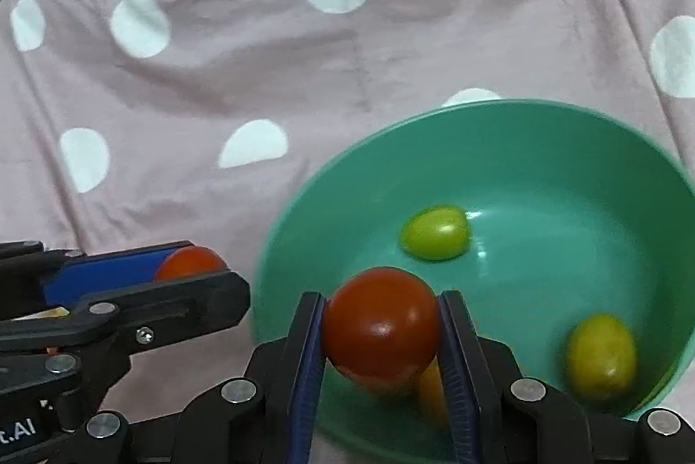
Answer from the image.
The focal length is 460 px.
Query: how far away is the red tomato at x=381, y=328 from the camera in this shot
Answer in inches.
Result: Close to 4.1 in.
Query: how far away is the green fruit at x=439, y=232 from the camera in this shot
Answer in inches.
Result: Close to 10.6 in.
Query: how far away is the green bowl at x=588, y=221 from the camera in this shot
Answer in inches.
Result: Close to 9.9 in.
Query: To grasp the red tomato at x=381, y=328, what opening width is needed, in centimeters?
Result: About 3.1 cm across.
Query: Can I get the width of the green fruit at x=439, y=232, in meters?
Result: About 0.043 m across.
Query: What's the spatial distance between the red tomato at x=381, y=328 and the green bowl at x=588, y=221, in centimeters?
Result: Roughly 19.3 cm.
